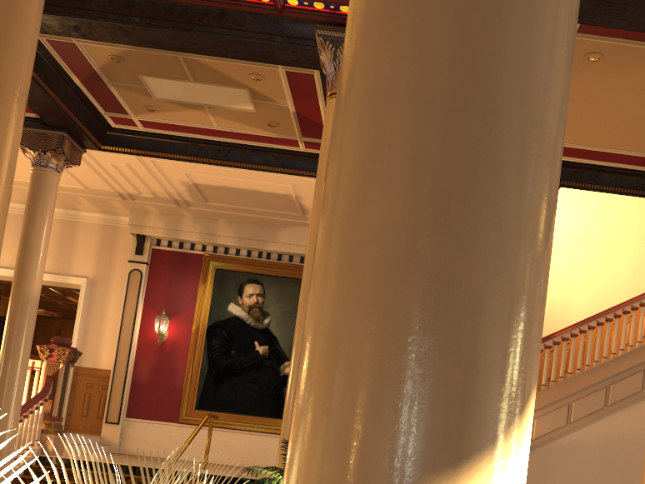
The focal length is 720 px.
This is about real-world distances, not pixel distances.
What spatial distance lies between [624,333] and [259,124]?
6.20 metres

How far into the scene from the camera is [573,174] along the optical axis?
383 inches

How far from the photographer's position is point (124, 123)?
11009mm

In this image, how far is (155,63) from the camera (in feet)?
30.1

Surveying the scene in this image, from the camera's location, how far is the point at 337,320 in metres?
0.95

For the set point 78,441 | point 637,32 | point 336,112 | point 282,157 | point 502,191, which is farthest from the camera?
point 78,441

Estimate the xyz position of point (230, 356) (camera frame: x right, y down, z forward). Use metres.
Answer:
(-1.83, 2.27, 14.78)

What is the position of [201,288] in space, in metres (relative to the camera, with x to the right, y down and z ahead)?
(-2.41, 0.96, 15.19)

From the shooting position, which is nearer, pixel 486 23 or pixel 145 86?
pixel 486 23

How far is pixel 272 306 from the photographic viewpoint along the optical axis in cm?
1500

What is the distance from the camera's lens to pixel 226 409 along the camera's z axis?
1448 centimetres

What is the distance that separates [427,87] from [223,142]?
33.4ft

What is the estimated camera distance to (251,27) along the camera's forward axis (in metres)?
7.71

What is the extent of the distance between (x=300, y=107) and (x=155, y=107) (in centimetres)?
201

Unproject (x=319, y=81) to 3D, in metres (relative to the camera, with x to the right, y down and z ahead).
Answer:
(-0.03, -1.77, 8.84)

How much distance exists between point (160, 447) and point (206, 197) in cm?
492

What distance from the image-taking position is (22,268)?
10.4m

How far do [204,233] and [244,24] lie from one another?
25.7 ft

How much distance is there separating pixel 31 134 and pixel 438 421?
424 inches

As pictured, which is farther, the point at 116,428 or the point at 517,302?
the point at 116,428

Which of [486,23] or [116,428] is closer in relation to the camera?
[486,23]

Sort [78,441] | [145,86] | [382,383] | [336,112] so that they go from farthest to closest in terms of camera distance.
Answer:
1. [78,441]
2. [145,86]
3. [336,112]
4. [382,383]

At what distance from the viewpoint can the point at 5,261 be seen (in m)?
16.0
